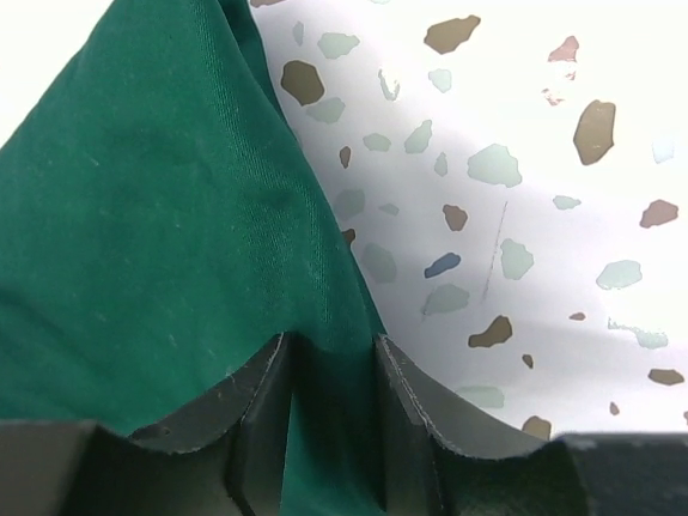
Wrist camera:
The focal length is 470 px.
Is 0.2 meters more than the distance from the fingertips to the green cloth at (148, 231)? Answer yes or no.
Yes
